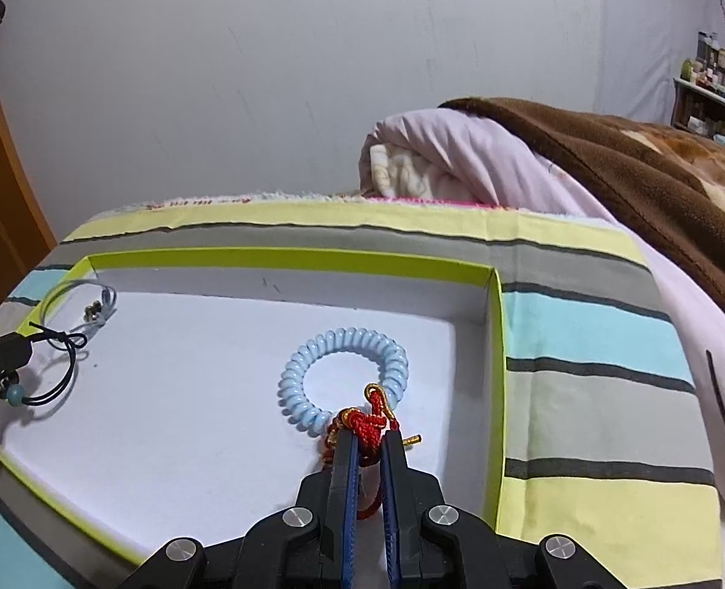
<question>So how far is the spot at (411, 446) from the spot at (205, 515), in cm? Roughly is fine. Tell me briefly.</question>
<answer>Somewhere around 8 centimeters.</answer>
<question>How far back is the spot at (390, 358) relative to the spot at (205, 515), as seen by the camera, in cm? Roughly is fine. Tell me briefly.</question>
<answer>By about 5 centimeters.</answer>
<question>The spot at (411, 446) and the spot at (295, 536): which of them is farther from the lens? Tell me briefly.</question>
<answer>Farther: the spot at (411, 446)</answer>
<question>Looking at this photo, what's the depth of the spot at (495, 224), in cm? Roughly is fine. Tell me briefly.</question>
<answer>Approximately 25 centimeters.</answer>
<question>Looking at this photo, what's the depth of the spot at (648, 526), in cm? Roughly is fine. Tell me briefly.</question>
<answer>It's roughly 9 centimeters from the lens.</answer>
